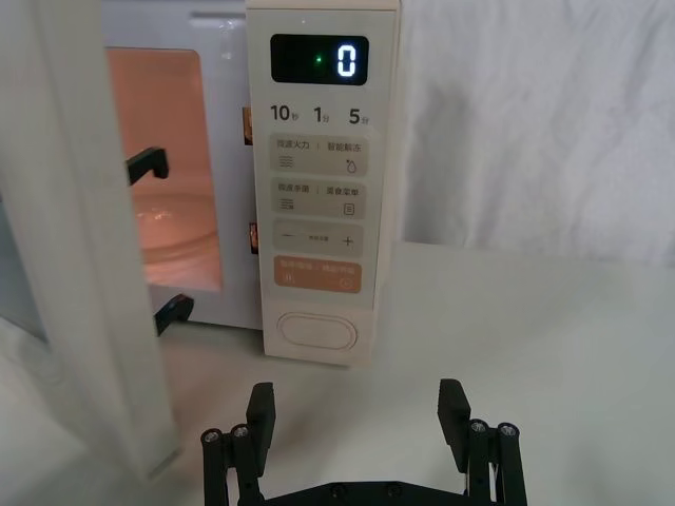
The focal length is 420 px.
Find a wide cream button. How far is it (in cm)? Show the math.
Location: (314, 330)
Edges: (277, 327), (357, 335)
Span in pixels = √((357 - 277)² + (335 - 327)²) = 80 px
Actual span ≈ 5.8 cm
Depth = focal length · actual span / span in pixels = 420 · 5.8 / 80 = 30.4 cm
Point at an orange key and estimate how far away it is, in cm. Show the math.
Location: (319, 274)
Edges: (274, 270), (361, 278)
Span in pixels = √((361 - 274)² + (278 - 270)²) = 87 px
Actual span ≈ 5.8 cm
Depth = focal length · actual span / span in pixels = 420 · 5.8 / 87 = 28.0 cm
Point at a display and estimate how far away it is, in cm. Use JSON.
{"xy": [320, 59], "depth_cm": 21.9}
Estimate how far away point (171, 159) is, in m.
0.573
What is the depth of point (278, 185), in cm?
25.3
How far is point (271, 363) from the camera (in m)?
0.325
